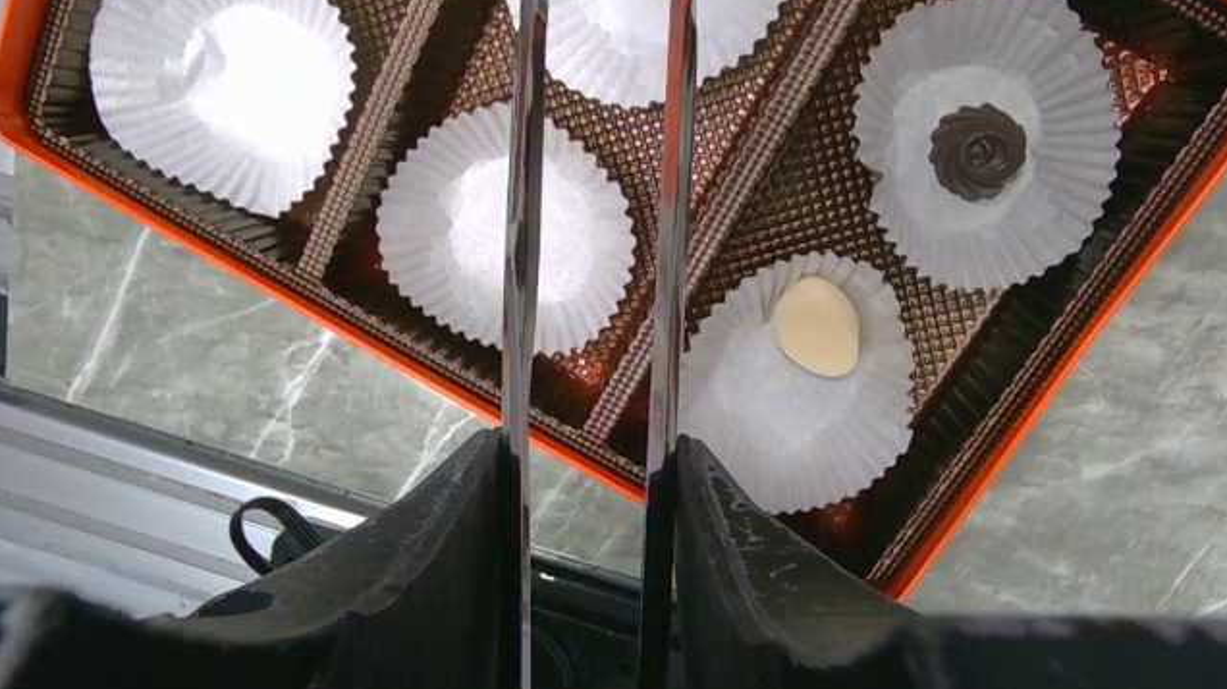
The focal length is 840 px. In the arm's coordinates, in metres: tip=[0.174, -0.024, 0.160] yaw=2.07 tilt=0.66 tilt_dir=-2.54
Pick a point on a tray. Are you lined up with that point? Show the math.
Tray: pixel (1206, 85)
Going straight down, the gripper lands at: (644, 315)
Error right in the picture ≈ 0.155 m
Error up in the picture ≈ 0.071 m
Picture right, in the arm's axes = (cos(yaw), sin(yaw)) = (cos(2.07), sin(2.07)) = (-0.479, 0.878)
Picture up, in the arm's axes = (-sin(yaw), cos(yaw)) = (-0.878, -0.479)
Move = error right · picture right + error up · picture up = 0.155 · (-0.479, 0.878) + 0.071 · (-0.878, -0.479) = (-0.137, 0.102) m
New position = tip + move = (0.174, -0.024) + (-0.137, 0.102) = (0.037, 0.078) m
Length of the move = √((-0.137)² + 0.102²) = 0.171 m
Lined up (within 0.02 m)? 0.171 ≥ 0.02, so no
